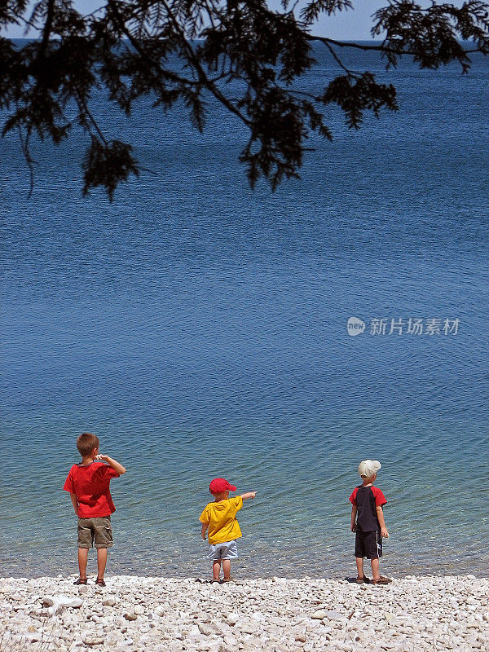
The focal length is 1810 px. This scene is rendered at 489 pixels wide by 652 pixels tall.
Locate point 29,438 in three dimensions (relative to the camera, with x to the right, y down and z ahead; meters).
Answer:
(-3.29, 1.73, 27.72)

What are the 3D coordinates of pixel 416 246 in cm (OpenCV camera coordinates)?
(635, -294, 6700)

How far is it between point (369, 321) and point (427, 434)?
18.2 m

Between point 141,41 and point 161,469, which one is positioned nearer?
point 141,41

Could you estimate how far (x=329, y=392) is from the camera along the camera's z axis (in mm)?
32812

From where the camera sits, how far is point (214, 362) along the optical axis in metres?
38.1

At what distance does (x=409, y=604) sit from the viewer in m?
14.4

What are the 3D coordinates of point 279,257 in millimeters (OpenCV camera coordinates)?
(1246, -2421, 63625)

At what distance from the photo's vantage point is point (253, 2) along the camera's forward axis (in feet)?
33.6

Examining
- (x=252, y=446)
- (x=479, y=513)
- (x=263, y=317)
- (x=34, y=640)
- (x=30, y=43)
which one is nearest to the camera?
(x=30, y=43)

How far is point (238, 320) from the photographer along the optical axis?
45.3 meters

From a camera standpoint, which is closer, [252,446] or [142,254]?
[252,446]

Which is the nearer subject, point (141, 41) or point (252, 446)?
point (141, 41)

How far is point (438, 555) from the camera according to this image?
18672 millimetres

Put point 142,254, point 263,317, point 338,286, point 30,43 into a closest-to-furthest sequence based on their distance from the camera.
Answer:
1. point 30,43
2. point 263,317
3. point 338,286
4. point 142,254

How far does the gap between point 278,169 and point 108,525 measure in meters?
4.47

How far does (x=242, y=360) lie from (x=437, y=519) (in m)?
17.6

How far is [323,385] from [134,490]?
1108 centimetres

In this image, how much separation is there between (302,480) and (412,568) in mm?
5636

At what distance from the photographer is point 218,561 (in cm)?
1484

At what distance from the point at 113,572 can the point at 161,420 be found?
12110 mm

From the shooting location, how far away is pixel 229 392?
3331cm

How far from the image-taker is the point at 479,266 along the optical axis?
58937 mm
